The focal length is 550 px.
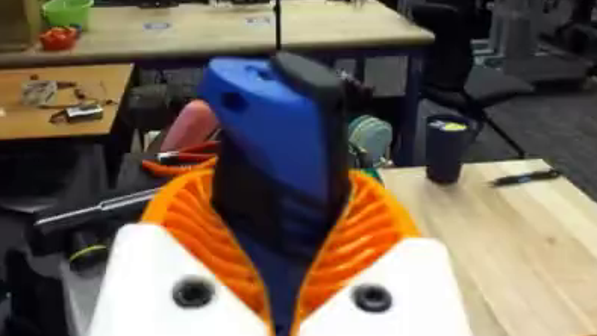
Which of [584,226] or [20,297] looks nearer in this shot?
[20,297]

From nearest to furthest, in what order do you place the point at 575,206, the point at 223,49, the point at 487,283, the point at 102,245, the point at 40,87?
the point at 102,245 < the point at 487,283 < the point at 575,206 < the point at 40,87 < the point at 223,49

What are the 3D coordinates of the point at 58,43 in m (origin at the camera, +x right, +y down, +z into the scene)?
(-0.924, -0.481, 2.067)

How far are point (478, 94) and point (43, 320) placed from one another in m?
2.306

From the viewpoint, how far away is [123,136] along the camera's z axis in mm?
1550

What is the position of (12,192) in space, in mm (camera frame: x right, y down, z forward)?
(-841, 74, 1597)

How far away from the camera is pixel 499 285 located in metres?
0.713

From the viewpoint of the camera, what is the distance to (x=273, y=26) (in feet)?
7.823

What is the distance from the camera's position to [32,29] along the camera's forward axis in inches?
84.38

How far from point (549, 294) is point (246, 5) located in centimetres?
237.4

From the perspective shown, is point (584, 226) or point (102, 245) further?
point (584, 226)

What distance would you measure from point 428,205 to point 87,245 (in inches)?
26.60

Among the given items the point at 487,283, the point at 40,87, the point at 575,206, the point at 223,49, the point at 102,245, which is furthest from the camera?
the point at 223,49

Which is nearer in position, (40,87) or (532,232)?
(532,232)

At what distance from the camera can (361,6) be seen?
260.0 cm

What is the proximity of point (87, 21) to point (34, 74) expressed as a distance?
2.219 feet

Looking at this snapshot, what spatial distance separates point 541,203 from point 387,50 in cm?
132.7

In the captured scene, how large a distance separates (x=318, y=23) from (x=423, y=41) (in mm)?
456

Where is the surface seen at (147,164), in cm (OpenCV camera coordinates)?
(-25.3, -0.7, 92.0)

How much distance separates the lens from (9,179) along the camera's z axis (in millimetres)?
1658

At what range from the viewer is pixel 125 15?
102.00 inches

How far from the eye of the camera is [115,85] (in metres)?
1.712

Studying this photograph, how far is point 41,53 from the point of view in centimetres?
202.6
